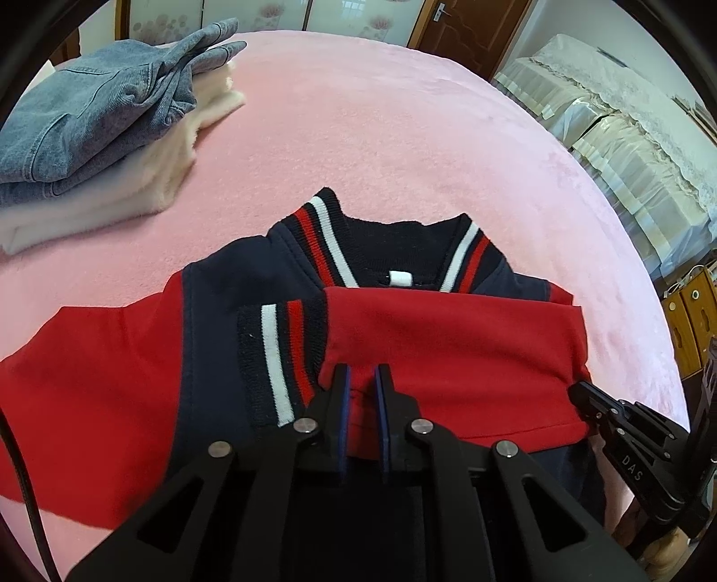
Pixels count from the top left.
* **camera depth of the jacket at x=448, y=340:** 13.5cm
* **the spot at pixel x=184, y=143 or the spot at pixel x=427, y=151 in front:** The spot at pixel x=184, y=143
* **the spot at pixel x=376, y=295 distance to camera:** 12.9cm
